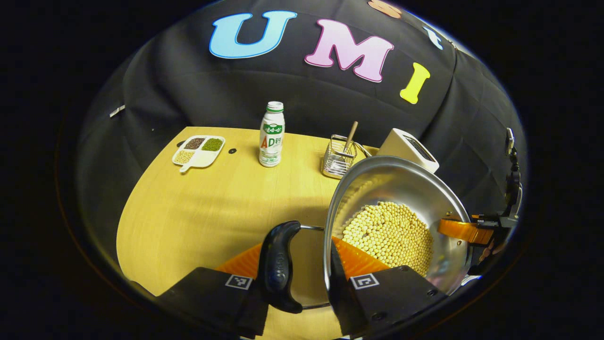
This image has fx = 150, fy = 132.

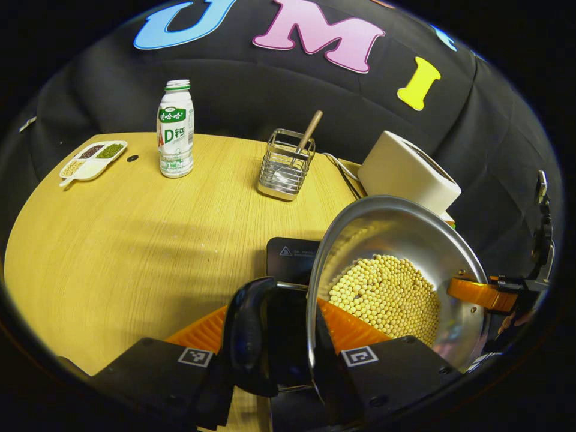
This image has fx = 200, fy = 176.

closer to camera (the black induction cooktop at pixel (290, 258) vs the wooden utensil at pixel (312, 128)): The black induction cooktop.
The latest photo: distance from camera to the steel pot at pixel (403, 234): 22.4 centimeters.
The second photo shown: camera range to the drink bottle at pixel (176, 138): 24.6 centimeters.
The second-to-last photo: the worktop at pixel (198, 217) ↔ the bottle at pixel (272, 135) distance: 28.8 centimeters.
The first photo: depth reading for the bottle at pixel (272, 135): 35.8 centimeters.
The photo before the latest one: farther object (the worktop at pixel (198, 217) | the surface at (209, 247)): The worktop at pixel (198, 217).
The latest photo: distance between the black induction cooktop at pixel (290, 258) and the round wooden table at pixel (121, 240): 23.4 centimeters.
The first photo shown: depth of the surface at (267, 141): 37.2 centimeters.
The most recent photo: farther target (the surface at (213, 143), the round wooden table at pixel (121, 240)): The surface at (213, 143).
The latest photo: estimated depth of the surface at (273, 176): 31.4 centimeters.
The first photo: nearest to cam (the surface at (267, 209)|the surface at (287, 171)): The surface at (267, 209).
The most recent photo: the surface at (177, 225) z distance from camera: 24.2 centimeters.
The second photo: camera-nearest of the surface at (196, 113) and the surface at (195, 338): The surface at (195, 338).
